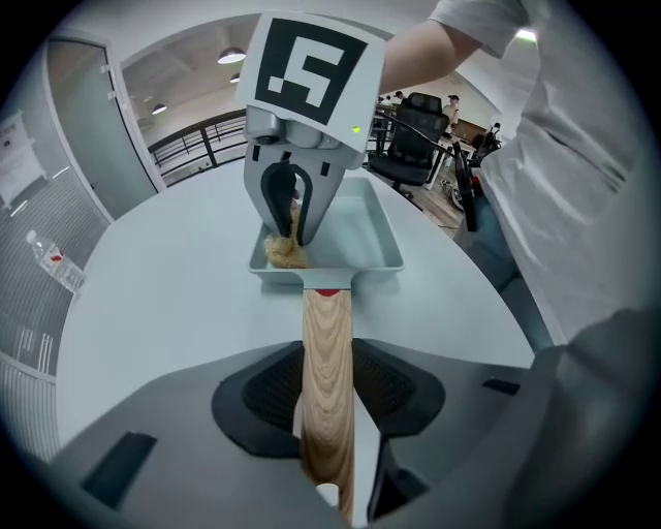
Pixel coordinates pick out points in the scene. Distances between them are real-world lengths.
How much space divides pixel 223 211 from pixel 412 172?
122.8 centimetres

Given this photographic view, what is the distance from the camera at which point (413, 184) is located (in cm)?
92.0

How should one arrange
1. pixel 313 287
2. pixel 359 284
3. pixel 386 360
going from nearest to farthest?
pixel 386 360 < pixel 313 287 < pixel 359 284

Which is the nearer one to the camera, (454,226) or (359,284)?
(359,284)

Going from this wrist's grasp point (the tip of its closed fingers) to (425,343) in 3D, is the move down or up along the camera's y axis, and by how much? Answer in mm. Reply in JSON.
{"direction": "down", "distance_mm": 30}

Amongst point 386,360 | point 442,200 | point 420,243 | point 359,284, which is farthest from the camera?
point 442,200

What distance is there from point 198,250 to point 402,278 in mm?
309

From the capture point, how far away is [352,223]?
9.64 inches

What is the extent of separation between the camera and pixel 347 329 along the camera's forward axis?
10.6 cm

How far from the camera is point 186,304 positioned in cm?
15.9

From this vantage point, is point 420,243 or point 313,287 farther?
point 420,243

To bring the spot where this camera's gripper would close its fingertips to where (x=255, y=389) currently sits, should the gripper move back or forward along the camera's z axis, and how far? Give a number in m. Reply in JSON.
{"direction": "back", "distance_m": 0.060}

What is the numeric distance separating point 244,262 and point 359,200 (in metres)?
0.22

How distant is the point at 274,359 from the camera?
0.07m

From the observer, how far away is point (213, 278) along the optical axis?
18.3 centimetres

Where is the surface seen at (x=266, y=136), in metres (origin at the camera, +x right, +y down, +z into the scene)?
(-0.040, -0.084, 0.081)

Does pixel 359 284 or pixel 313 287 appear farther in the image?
pixel 359 284

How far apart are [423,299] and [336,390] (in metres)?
0.14

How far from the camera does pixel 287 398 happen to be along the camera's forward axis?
0.07 m

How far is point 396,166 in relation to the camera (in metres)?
1.00

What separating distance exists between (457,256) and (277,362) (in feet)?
0.91

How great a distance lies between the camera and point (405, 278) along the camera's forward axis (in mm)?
187

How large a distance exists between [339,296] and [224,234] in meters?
0.23

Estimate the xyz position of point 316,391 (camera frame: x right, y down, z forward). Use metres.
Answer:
(-0.007, 0.081, 0.083)

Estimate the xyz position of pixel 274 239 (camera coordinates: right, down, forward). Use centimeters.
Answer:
(-6.2, -2.9, 17.5)

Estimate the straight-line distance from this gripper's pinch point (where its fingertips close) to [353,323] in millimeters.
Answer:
49

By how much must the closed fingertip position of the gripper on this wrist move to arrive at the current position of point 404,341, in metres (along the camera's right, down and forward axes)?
(0.071, 0.026, 0.031)
